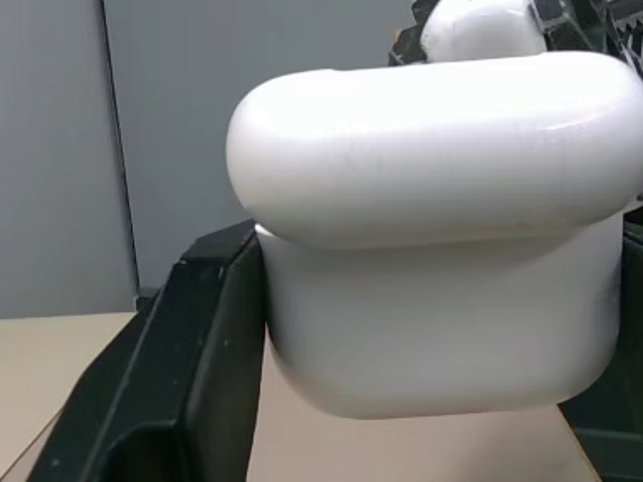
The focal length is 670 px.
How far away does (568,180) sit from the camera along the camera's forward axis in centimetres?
7.2

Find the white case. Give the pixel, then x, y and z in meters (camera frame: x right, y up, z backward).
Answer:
(442, 247), at (0.016, -0.001, -0.085)

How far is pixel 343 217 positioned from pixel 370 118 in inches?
0.46

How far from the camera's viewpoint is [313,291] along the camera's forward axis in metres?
0.09

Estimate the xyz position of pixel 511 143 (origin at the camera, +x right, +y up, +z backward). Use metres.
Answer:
(0.021, 0.011, -0.072)

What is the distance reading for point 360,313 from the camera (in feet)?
0.29

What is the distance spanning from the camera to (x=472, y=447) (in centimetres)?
41.0

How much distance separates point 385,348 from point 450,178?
2.8 centimetres

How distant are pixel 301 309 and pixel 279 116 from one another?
2.8 centimetres

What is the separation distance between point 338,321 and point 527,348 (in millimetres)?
26

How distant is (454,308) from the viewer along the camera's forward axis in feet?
0.29

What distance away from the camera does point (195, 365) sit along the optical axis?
6.7cm

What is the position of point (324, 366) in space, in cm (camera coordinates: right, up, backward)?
(0.1, -1.7, -9.2)

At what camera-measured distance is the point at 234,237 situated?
9.4 centimetres

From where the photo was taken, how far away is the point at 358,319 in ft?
0.29
